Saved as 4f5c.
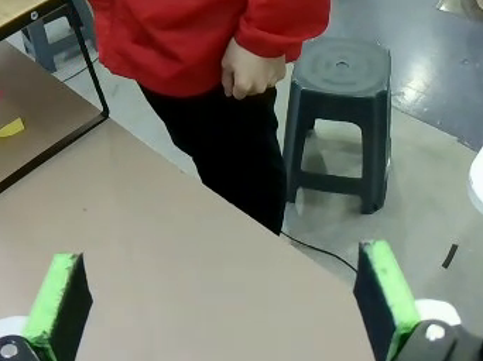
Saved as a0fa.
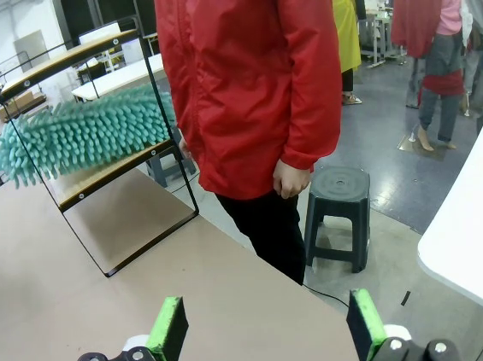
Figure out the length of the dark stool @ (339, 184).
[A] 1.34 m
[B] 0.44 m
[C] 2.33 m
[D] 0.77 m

[B] 0.44 m

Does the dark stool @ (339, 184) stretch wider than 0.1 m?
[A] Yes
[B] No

[A] Yes

